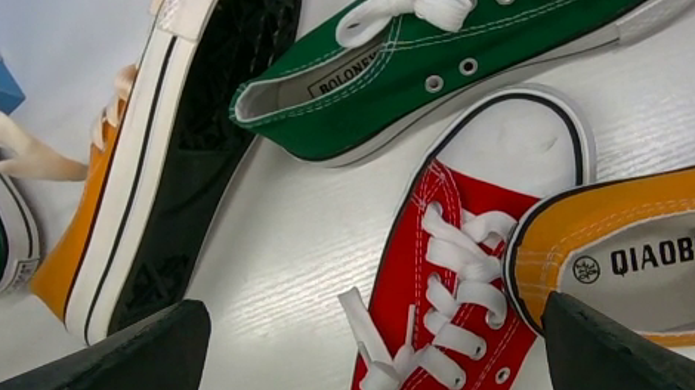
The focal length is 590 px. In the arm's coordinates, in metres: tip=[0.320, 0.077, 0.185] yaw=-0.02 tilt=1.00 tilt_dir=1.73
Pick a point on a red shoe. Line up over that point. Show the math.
Red shoe: pixel (429, 364)
Where the gripper would land: (451, 303)
Gap right in the picture ≈ -0.008 m
Gap up in the picture ≈ -0.023 m
Picture right, in the arm's axes = (cos(yaw), sin(yaw)) = (cos(-0.02), sin(-0.02)) = (1.000, -0.020)
Picture up, in the arm's axes = (-sin(yaw), cos(yaw)) = (0.020, 1.000)
Move = gap right × picture right + gap up × picture up = -0.008 × (1.000, -0.020) + (-0.023) × (0.020, 1.000) = (-0.008, -0.023) m
New position = tip + move = (0.320, 0.077) + (-0.008, -0.023) = (0.312, 0.054) m
Distance to move = √((-0.008)² + (-0.023)²) = 0.024 m
Already lined up (within 0.02 m)? 0.024 ≥ 0.02, so no
